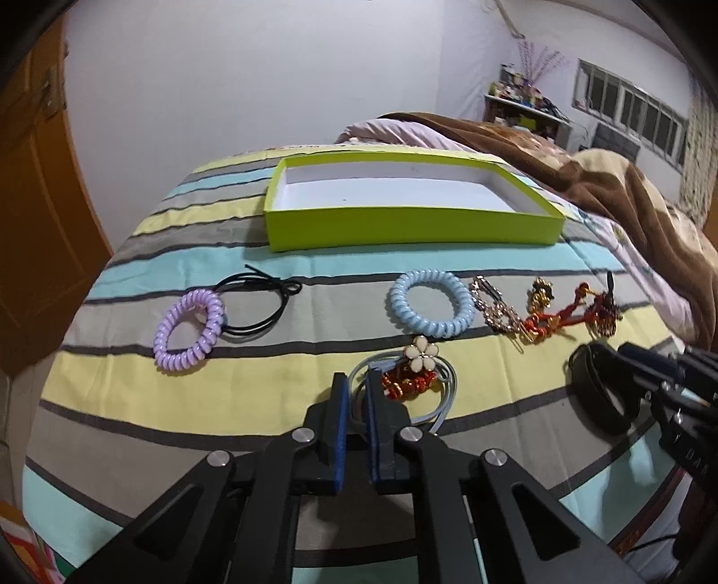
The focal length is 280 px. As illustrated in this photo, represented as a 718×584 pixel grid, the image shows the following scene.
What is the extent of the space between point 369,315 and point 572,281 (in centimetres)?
19.1

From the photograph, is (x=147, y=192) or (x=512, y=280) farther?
(x=147, y=192)

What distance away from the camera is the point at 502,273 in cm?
19.1

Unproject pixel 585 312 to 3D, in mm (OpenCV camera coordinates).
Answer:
(185, 3, 164)

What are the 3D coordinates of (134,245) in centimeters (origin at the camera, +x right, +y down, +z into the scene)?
(-22.9, -6.6, 21.5)

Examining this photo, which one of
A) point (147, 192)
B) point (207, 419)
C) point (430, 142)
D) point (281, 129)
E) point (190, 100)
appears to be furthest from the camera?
point (281, 129)

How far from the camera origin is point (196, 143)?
0.886 m

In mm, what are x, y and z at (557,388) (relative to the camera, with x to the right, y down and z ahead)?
(117, 46, 123)

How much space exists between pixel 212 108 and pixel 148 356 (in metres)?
1.209

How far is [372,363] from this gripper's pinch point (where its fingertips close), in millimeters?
12

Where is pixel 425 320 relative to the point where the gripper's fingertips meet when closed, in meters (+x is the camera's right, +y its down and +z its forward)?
(0.039, -0.028, 0.018)

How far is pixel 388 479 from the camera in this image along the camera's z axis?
0.208ft

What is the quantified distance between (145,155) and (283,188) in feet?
3.488

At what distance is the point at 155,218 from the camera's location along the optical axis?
0.832 ft

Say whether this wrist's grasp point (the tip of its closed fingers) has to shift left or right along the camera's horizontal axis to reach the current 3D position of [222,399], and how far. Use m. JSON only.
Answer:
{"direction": "left", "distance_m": 0.065}

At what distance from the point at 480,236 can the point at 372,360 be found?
0.149 meters

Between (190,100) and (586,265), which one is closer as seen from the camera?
(586,265)

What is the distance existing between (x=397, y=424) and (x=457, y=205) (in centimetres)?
24.9

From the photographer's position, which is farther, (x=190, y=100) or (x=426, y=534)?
(x=190, y=100)

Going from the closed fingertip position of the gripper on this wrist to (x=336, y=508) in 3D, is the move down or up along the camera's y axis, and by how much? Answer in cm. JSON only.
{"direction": "down", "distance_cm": 4.4}

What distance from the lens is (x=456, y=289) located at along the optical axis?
0.556ft

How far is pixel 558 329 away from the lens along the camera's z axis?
154 millimetres

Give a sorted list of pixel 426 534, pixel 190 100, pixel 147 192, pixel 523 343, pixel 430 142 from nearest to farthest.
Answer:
pixel 426 534
pixel 523 343
pixel 430 142
pixel 190 100
pixel 147 192

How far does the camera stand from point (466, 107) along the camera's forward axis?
5.353 ft

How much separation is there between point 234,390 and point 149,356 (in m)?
0.066

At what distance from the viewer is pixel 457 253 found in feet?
0.671

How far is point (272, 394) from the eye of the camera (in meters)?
0.124
